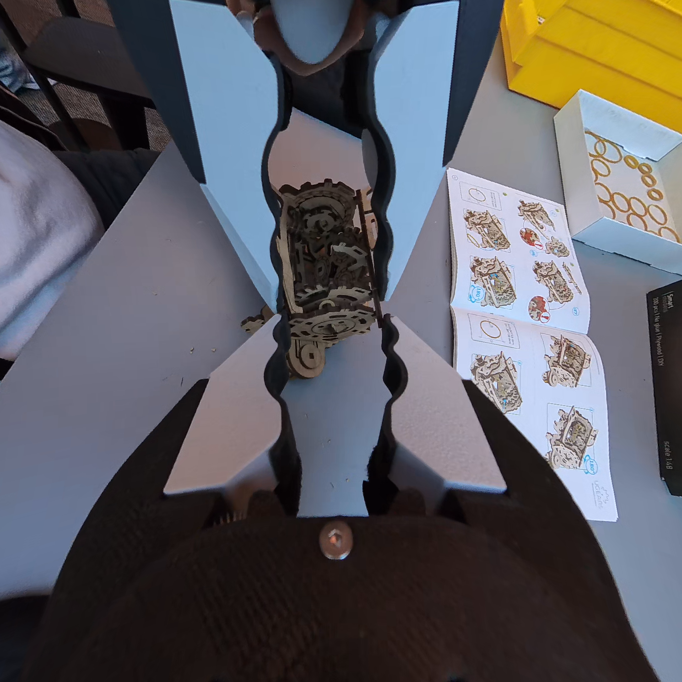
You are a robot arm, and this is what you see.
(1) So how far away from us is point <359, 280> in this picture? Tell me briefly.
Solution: 158 mm from the camera.
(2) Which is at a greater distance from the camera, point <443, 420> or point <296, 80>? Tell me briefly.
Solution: Point <296, 80>.
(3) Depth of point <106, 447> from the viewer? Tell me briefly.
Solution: About 158 mm.
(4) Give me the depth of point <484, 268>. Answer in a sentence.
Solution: I'd say 249 mm.
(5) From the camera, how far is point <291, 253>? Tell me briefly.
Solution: Close to 163 mm.
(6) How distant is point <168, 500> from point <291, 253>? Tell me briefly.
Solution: Best guess: 133 mm.
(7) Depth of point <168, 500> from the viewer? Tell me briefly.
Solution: 60 mm or so.
